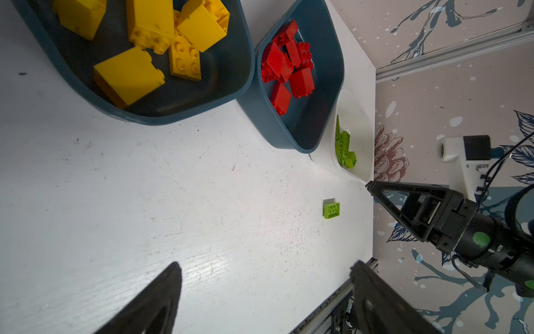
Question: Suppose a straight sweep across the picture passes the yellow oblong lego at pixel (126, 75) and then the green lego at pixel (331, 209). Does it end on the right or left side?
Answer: right

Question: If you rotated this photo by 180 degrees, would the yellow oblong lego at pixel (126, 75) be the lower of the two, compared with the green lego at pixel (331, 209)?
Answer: yes

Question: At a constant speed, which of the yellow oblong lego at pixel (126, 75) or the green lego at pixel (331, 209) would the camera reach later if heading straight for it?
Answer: the green lego

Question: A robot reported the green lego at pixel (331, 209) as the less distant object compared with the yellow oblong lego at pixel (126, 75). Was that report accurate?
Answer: no

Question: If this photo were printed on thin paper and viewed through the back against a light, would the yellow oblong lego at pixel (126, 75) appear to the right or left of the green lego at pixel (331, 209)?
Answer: right

